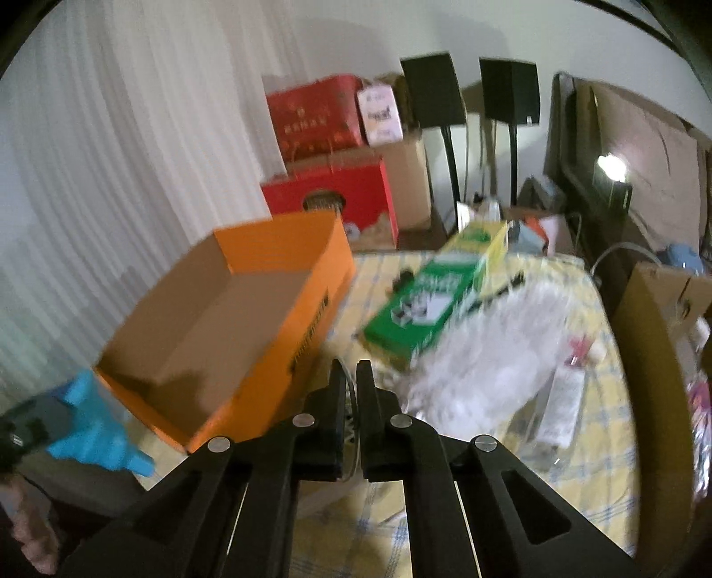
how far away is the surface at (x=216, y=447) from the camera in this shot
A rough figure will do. about 6 cm
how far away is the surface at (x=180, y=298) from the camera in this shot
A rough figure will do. about 36 cm
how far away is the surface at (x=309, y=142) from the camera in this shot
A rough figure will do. about 63 cm
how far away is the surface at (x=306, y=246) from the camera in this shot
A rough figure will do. about 37 cm
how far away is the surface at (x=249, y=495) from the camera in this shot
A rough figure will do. about 4 cm
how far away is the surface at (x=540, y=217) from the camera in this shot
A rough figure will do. about 62 cm
